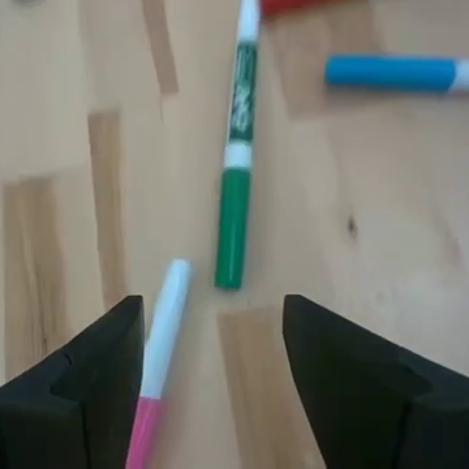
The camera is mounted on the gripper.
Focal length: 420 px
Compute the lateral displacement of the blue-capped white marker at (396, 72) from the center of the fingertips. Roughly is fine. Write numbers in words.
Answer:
eight centimetres right
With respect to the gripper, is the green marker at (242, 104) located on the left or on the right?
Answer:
right
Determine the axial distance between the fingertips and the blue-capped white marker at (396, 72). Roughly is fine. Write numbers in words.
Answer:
eight centimetres
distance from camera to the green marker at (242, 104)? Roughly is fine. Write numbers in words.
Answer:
seventeen centimetres
